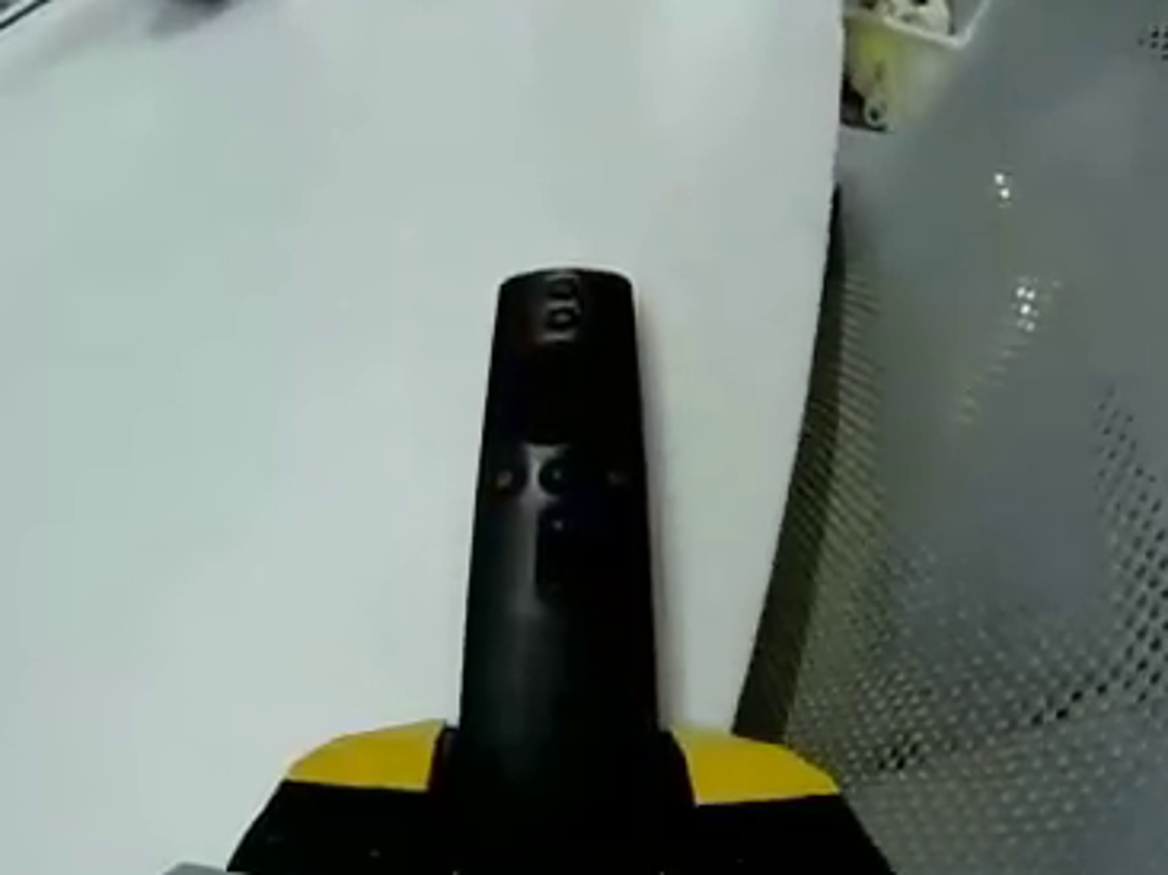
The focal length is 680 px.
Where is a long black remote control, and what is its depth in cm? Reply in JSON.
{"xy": [556, 752], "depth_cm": 9.7}
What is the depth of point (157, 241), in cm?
22.2
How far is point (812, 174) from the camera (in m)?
0.242
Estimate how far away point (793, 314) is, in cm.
19.4
